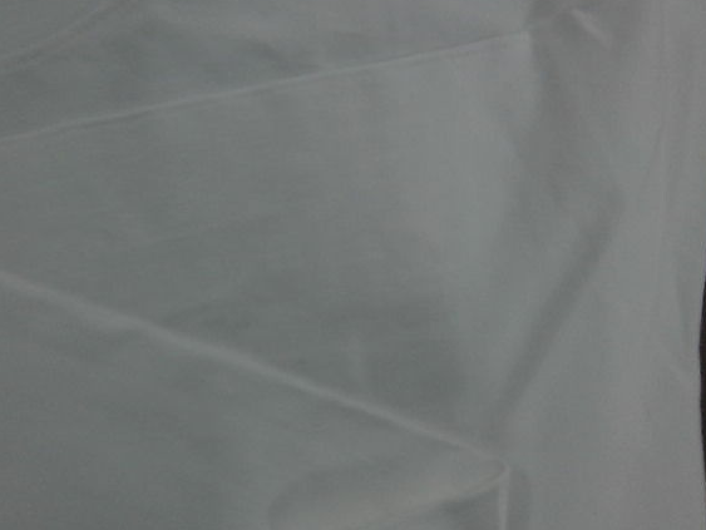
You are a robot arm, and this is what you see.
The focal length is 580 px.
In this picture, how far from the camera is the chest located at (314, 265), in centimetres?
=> 18.3cm
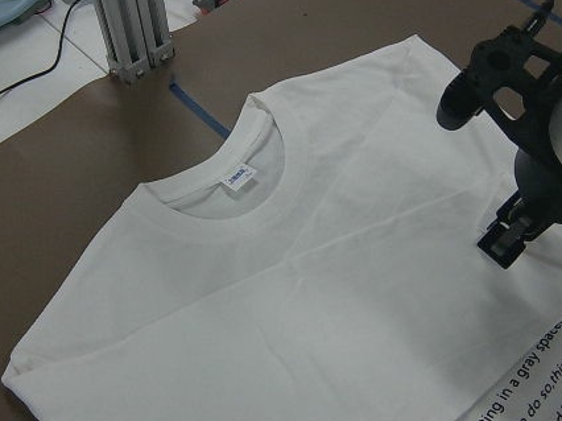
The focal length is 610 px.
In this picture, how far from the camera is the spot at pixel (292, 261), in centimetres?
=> 54.1cm
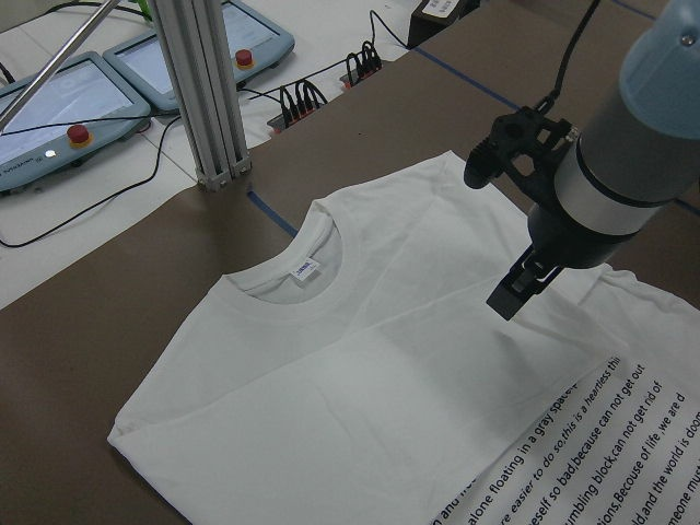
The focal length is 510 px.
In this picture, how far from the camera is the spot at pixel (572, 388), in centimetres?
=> 51.4cm
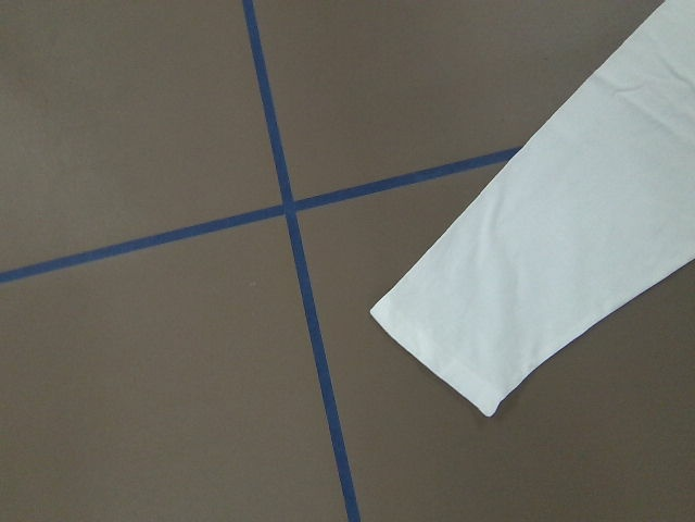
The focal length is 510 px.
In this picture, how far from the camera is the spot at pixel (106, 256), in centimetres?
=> 46.3cm
